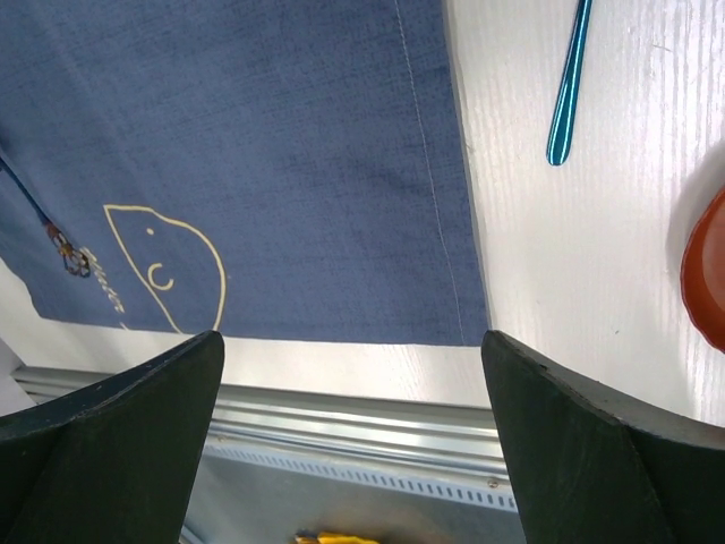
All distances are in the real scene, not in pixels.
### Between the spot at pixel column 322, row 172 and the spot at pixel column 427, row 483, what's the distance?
36.1 cm

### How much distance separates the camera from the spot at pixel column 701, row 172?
22.0 cm

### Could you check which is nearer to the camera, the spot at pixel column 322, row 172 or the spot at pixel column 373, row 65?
the spot at pixel column 373, row 65

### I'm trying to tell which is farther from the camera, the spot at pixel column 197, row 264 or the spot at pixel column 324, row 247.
the spot at pixel column 197, row 264

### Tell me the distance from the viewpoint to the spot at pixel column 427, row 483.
47.9 cm

